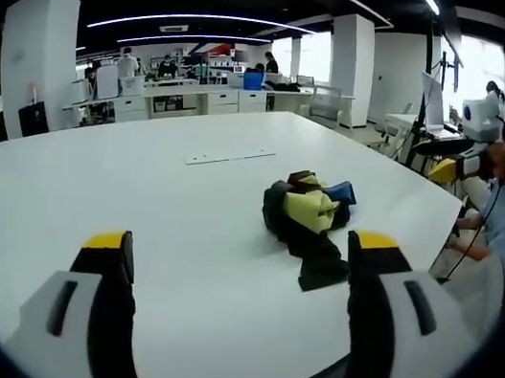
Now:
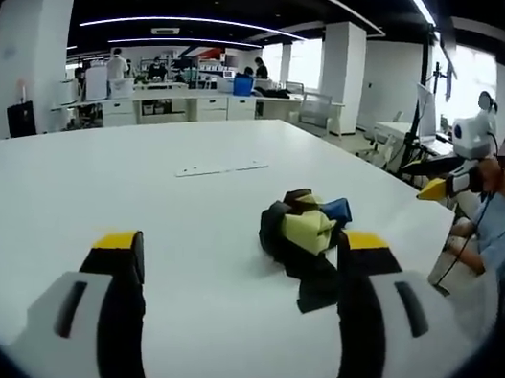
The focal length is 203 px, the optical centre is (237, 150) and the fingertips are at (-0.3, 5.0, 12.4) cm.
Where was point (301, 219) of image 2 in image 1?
[302, 198]
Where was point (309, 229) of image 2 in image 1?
[310, 207]
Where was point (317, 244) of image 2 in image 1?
[319, 223]
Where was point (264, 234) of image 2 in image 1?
[267, 212]
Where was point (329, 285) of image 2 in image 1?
[331, 264]
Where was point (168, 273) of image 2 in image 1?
[172, 255]
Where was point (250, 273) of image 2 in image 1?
[253, 252]
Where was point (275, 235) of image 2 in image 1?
[278, 214]
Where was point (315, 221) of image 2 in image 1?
[317, 200]
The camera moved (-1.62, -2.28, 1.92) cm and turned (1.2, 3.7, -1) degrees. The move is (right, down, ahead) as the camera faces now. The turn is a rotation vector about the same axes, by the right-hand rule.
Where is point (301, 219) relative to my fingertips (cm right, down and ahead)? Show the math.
Match in image 1: (302, 198)
Lens distortion: too large to triangulate
Depth ≈ 29.2 cm
Right of the camera ≈ 9.9 cm
Down from the camera ≈ 10.8 cm
From the fingertips = (right, down, depth) − fingertips = (9.9, 10.8, 29.2) − (-0.3, 5.0, 12.4) = (10.2, 5.8, 16.8) cm
If I closed now, would that point be between the fingertips? no
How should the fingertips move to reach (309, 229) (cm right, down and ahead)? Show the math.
Match in image 1: (310, 207)
Lens distortion: too large to triangulate
Depth ≈ 27.8 cm
Right of the camera ≈ 10.8 cm
Down from the camera ≈ 12.0 cm
From the fingertips = (right, down, depth) − fingertips = (10.8, 12.0, 27.8) − (-0.3, 5.0, 12.4) = (11.1, 7.0, 15.4) cm
If I closed now, would that point be between the fingertips? no
